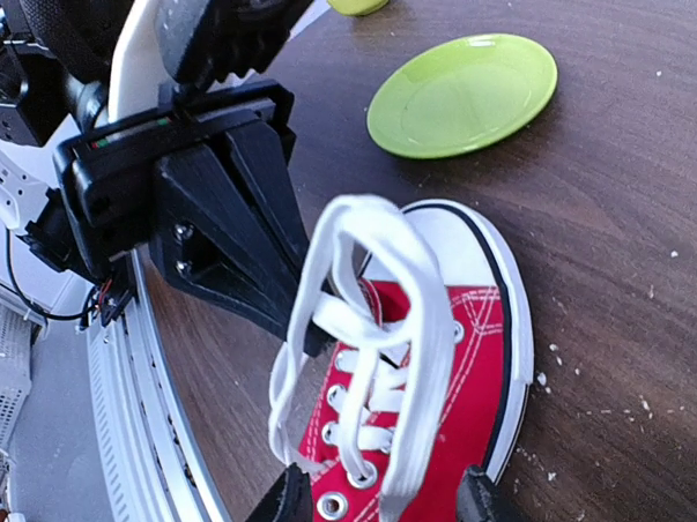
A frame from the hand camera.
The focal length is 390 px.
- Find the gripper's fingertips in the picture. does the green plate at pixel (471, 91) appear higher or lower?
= higher
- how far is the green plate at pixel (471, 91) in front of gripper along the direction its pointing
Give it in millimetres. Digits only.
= 243
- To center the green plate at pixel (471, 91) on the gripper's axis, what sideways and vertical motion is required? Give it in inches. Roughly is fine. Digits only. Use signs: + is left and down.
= (-3, -4)
